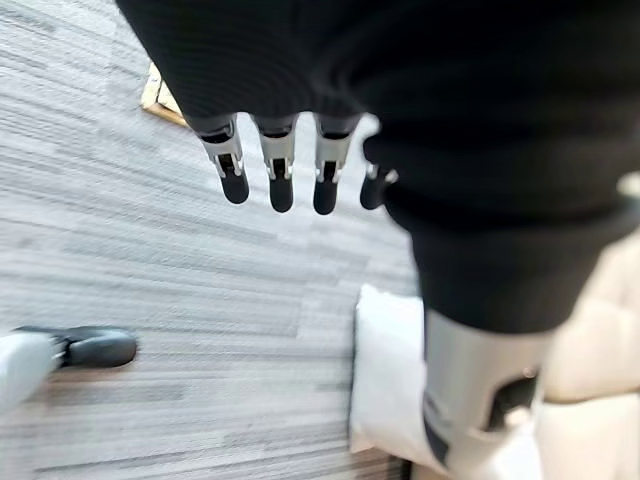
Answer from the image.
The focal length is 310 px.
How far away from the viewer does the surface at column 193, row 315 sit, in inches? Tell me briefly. 24.2 inches from the camera.
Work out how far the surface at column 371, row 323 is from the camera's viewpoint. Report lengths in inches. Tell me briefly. I'd say 31.6 inches.
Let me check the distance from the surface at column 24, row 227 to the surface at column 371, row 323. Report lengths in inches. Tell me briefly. ~27.4 inches
